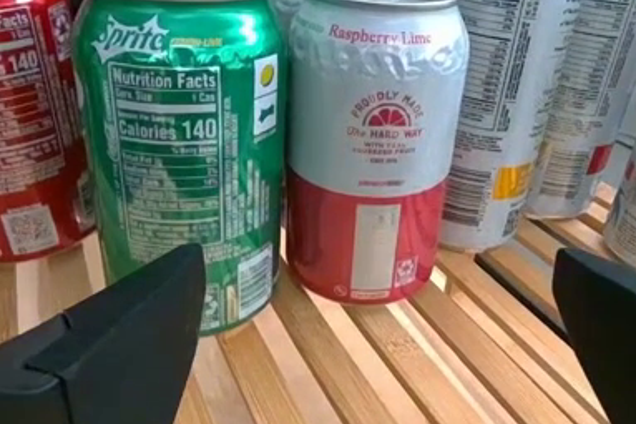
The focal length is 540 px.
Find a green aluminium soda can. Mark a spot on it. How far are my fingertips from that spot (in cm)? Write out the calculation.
Where the fingertips would meet: pixel (394, 266), depth ≈ 10.9 cm
Green aluminium soda can: pixel (178, 47), depth ≈ 14.4 cm
Forward = object depth − fingertip depth = 14.4 − 10.9 = 3.5 cm
Right of the fingertips ≈ -5.5 cm
Down from the fingertips ≈ -5.3 cm
Straight-line distance = √(forward² + right² + down²) = √(3.5² + (-5.5)² + (-5.3)²) = 8.4 cm
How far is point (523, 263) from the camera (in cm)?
25.7
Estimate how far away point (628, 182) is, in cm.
25.6
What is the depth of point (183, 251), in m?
0.100
